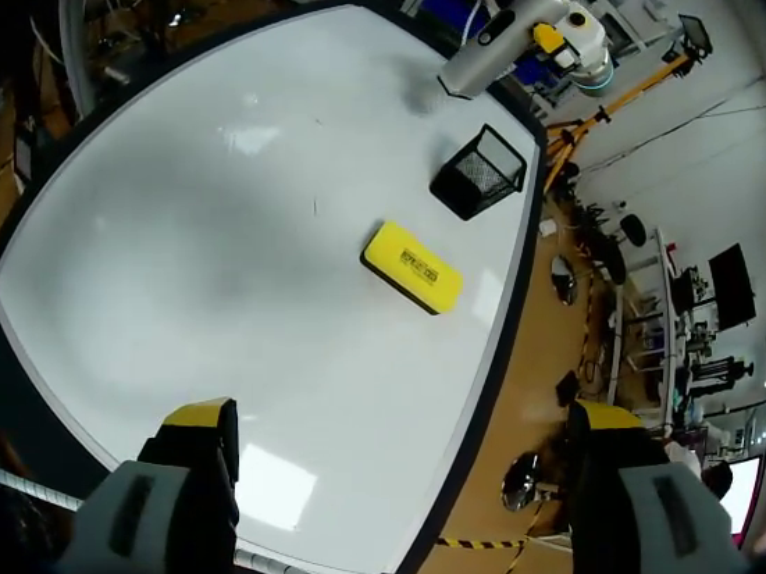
what length is the eraser
Roughly is fine. Answer: approx. 4 inches
